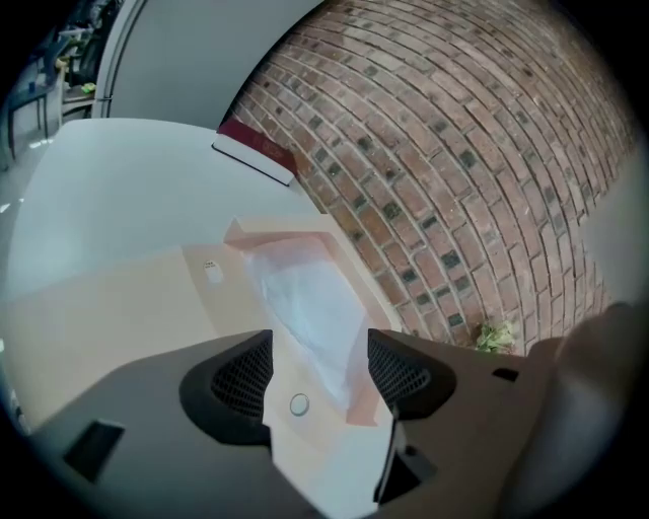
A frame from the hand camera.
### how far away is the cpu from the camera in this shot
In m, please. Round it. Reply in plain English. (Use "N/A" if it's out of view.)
N/A

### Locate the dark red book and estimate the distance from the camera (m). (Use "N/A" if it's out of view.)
258,150, 0.35 m

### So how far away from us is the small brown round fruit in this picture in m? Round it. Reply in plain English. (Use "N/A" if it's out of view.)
N/A

